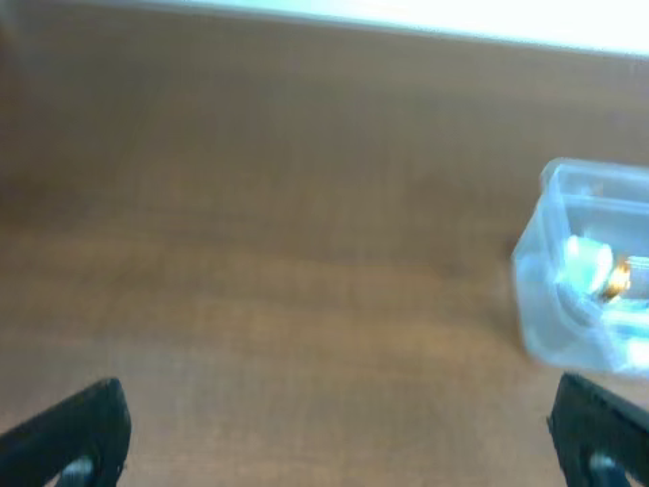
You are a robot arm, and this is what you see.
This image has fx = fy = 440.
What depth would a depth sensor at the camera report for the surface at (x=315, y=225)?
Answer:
around 40.8 cm
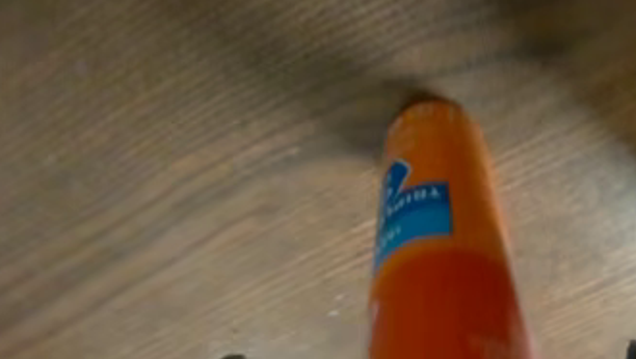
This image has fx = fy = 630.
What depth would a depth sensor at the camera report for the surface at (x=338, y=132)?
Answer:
around 17.6 cm
